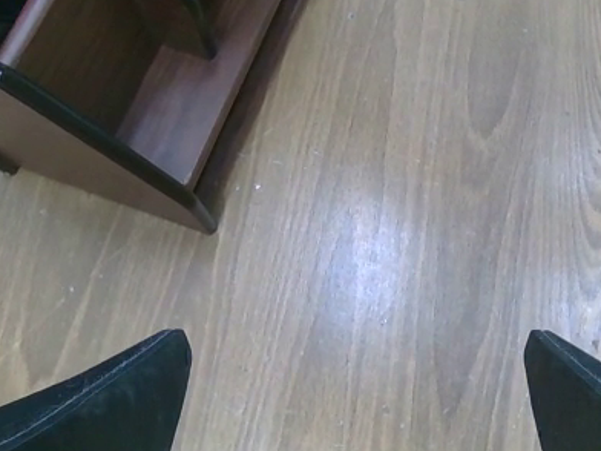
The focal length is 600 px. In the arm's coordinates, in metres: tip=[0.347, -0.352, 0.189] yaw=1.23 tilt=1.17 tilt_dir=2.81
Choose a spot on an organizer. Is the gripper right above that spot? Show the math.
Organizer: at (123, 86)
Where the gripper would land: (377, 401)
Gap right in the picture ≈ -0.119 m
Gap up in the picture ≈ 0.142 m
Picture right, in the arm's axes = (cos(yaw), sin(yaw)) = (cos(1.23), sin(1.23)) = (0.334, 0.942)
Picture up, in the arm's axes = (-sin(yaw), cos(yaw)) = (-0.942, 0.334)
Move = gap right * picture right + gap up * picture up = -0.119 * (0.334, 0.942) + 0.142 * (-0.942, 0.334) = (-0.174, -0.065) m
Goal = tip + move = (0.347, -0.352) + (-0.174, -0.065) = (0.173, -0.417) m
Distance to move = sqrt((-0.174)^2 + (-0.065)^2) = 0.186 m
Lined up (within 0.02 m)? 0.186 >= 0.02, so no
